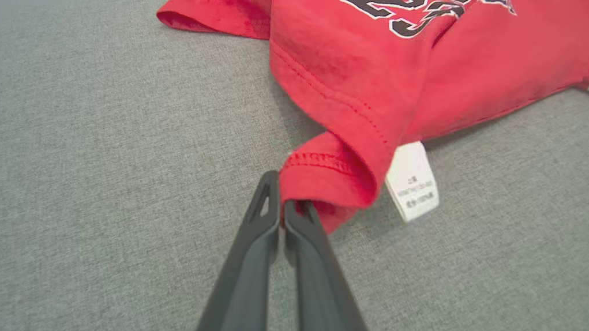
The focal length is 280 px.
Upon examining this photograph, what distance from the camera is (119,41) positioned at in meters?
0.20

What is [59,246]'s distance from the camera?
121mm

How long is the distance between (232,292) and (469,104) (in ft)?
0.55

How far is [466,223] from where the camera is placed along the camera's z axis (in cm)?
15.4

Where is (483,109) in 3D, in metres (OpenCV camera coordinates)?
(0.111, -0.033, 0.174)

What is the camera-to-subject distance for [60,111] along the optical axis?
15.9 centimetres

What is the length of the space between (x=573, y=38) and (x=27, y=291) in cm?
39.7

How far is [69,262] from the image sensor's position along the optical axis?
118mm

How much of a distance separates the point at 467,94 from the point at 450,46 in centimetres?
3.9

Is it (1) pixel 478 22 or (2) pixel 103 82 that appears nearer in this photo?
(2) pixel 103 82

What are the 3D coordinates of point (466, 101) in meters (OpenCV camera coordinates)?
(0.097, -0.036, 0.167)

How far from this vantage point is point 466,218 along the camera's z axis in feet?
0.51

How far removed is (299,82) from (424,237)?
103 mm

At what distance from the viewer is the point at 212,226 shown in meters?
0.14

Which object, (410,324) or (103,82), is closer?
(410,324)

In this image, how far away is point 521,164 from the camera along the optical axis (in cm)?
17.6

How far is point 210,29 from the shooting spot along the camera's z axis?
0.690 ft

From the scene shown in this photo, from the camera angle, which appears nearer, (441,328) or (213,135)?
(441,328)

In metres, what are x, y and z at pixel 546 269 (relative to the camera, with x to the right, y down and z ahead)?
(0.130, 0.054, 0.151)

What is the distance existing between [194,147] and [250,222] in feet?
0.31

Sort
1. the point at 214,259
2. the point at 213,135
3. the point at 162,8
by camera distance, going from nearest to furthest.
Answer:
the point at 214,259, the point at 213,135, the point at 162,8

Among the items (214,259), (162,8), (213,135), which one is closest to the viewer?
(214,259)

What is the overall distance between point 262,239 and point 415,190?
0.08 meters
